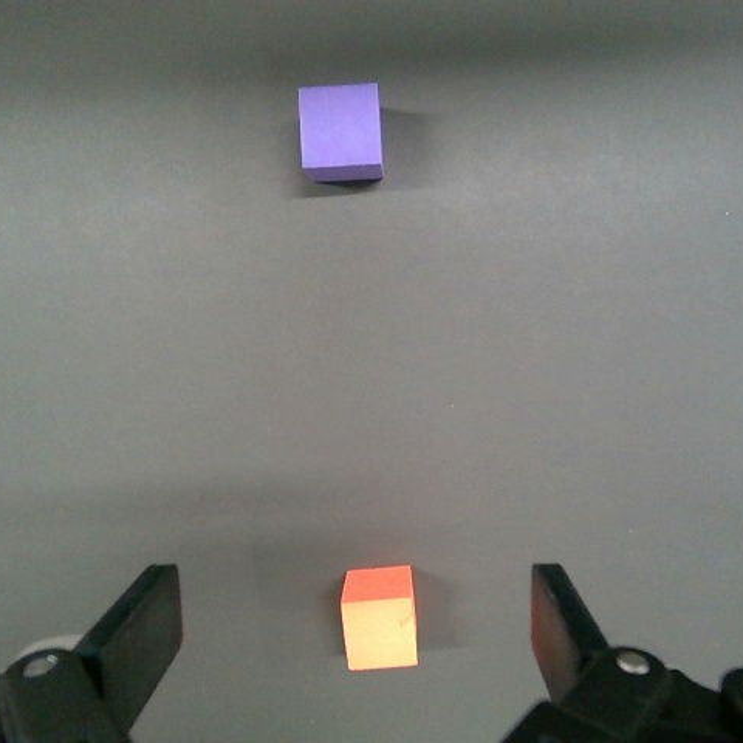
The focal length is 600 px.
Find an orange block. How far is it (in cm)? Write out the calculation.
Location: (380, 618)
Edges: (374, 567), (383, 669)
Apparent size = √((383 − 374)² + (669 − 567)²) = 102 px
True size ≈ 8.7 cm
Depth = focal length × true size / apparent size = 600 × 8.7 / 102 = 51.2 cm
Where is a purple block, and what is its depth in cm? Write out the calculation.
Location: (341, 130)
Edges: (338, 86), (343, 182)
Apparent size = √((343 − 338)² + (182 − 86)²) = 96 px
True size ≈ 7.3 cm
Depth = focal length × true size / apparent size = 600 × 7.3 / 96 = 45.6 cm
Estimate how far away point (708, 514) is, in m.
0.553
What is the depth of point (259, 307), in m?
0.537
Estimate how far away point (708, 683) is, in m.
0.573
